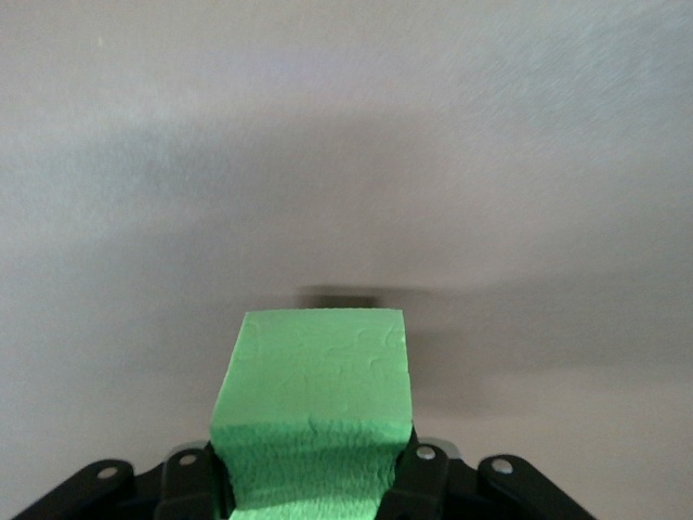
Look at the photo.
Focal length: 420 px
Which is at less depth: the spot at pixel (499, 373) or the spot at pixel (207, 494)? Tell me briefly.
The spot at pixel (207, 494), I think.
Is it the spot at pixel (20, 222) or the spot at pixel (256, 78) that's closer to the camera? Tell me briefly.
The spot at pixel (256, 78), I think.
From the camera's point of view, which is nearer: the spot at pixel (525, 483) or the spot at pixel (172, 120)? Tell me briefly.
The spot at pixel (525, 483) is the nearer one.
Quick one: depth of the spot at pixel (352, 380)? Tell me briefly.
Somewhere near 12.7 cm.
